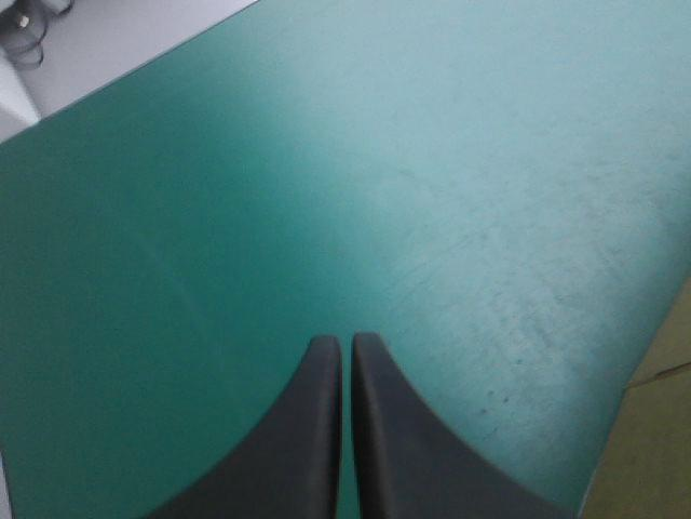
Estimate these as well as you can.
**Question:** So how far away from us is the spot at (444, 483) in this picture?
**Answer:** approximately 0.065 metres

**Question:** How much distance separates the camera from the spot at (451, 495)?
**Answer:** approximately 0.062 metres

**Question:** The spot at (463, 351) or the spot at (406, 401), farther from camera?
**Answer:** the spot at (463, 351)

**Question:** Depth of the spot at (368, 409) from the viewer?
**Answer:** approximately 0.086 metres

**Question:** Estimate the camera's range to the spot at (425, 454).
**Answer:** approximately 0.072 metres

